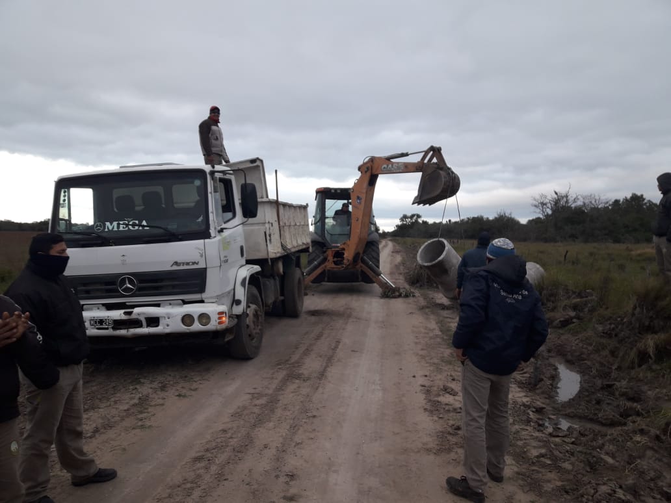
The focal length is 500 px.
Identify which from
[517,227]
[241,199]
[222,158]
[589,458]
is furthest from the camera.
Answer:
[517,227]

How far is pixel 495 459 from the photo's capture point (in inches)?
151

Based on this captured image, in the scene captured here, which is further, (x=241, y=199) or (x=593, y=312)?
(x=593, y=312)

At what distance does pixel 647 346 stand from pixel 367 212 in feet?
22.6

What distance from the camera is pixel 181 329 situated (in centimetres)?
581

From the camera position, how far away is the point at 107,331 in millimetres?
5785

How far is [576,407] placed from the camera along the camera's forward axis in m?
5.37

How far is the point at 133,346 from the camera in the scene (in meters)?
6.16

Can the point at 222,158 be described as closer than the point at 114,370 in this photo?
No

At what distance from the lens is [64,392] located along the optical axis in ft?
11.1

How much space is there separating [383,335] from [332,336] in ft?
2.92

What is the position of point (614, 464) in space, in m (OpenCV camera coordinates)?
(2.24, 1.72, 4.04)

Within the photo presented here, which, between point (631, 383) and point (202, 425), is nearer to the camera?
point (202, 425)

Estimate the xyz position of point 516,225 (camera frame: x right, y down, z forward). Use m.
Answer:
(15.28, -2.17, 42.31)

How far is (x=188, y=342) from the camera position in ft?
20.1

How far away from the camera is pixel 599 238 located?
36344mm

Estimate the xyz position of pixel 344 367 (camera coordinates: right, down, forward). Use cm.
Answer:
(13, 157, 677)

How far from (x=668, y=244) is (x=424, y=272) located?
8113 millimetres

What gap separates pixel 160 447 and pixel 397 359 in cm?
376

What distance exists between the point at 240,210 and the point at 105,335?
2545 mm

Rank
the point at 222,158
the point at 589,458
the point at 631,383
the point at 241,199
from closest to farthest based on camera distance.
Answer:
the point at 589,458
the point at 631,383
the point at 241,199
the point at 222,158

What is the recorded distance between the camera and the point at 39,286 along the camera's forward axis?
327 cm

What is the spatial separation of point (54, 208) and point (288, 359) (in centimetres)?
362
